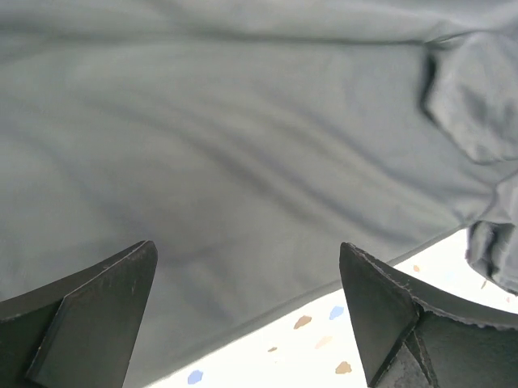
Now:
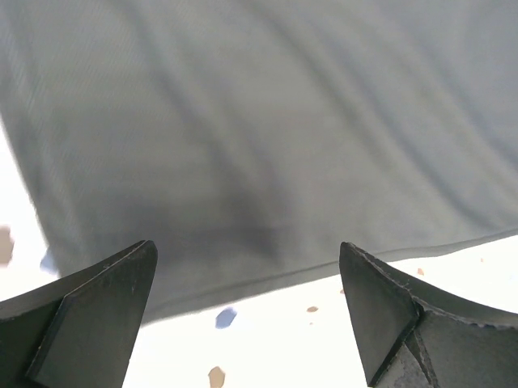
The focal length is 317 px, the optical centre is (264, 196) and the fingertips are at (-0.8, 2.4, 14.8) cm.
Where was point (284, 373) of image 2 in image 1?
out of view
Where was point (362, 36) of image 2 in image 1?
[257, 121]
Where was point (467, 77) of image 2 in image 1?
[355, 128]
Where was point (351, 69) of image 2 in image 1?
[254, 149]
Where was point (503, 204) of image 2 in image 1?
[417, 220]
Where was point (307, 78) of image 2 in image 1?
[217, 165]
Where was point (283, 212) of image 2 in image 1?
[224, 276]
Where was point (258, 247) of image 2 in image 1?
[206, 306]
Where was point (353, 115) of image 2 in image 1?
[265, 185]
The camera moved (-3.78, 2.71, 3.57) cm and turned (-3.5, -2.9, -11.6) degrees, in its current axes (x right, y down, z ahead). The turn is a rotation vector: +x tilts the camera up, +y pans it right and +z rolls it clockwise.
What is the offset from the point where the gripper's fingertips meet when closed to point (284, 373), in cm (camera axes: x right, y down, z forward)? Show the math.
In image 1: out of view, so can't triangulate
Depth ≈ 22.2 cm
Right of the camera ≈ 1.4 cm
Down from the camera ≈ 12.6 cm
Offset = (right, down, depth) - fingertips = (1.4, 12.6, 22.2) - (-0.8, 2.4, 14.8) = (2.2, 10.2, 7.4) cm
If I closed now, would that point be between the fingertips? no
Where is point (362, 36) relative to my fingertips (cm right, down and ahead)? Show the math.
In image 1: (257, 121)
Lens distortion: small
Corrected for the turn = (257, 121) rotated by (3.5, 2.9, 11.6) degrees = (290, 102)
Disparity in x = 290 - 362 = -72 px
Pixels from centre = 290 - 264 = 26 px
Depth = (focal length * move right - pixels from centre * move ahead) / disparity = (317 * (-3.78) - 26 * 3.57) / (-72) = (-1198.26 - 92.82) / (-72) = -1291.08 / (-72) = 17.9 cm
Right of the camera ≈ 5.6 cm
Down from the camera ≈ -9.2 cm
Offset = (right, down, depth) - fingertips = (5.6, -9.2, 17.9) - (-0.8, 2.4, 14.8) = (6.4, -11.6, 3.1) cm
If I closed now, would that point be between the fingertips? no
